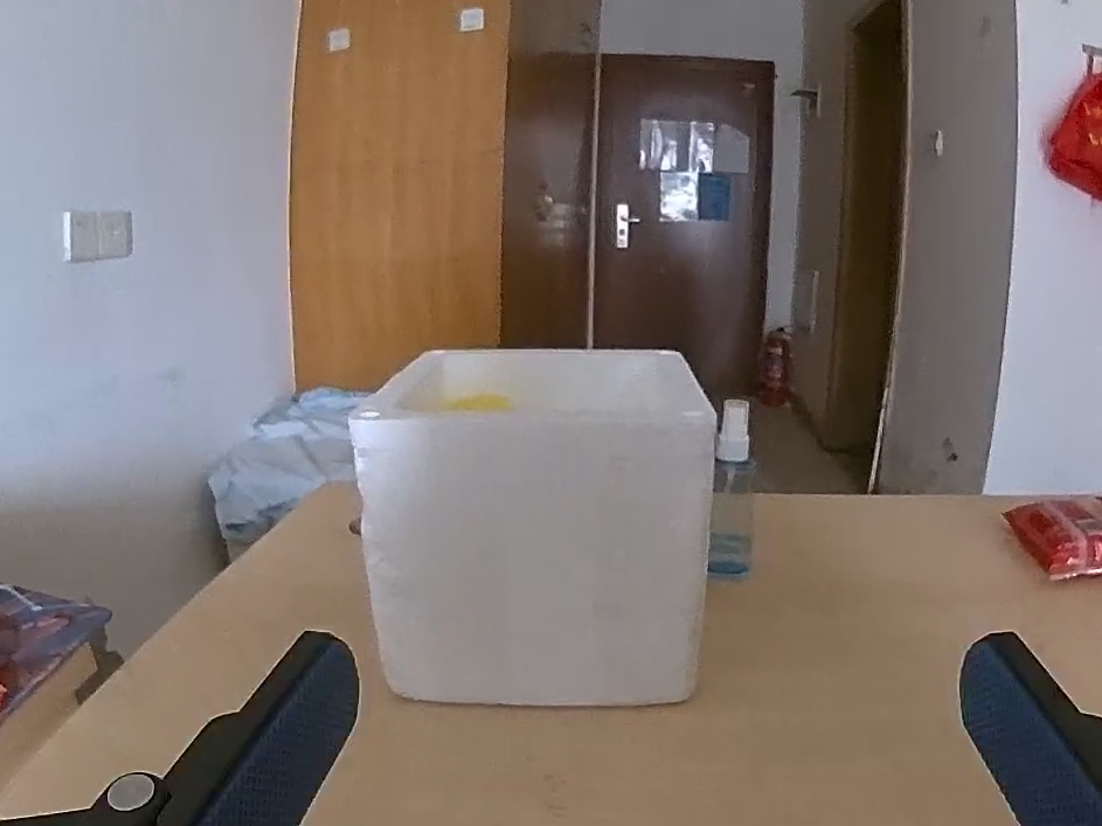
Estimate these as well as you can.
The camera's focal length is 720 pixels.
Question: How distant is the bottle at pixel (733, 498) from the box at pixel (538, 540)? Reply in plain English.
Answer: I'd say 0.204 m.

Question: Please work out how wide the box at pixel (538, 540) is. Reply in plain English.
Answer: 0.166 m wide.

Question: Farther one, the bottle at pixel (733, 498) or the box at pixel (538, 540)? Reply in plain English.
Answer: The bottle, I'd say.

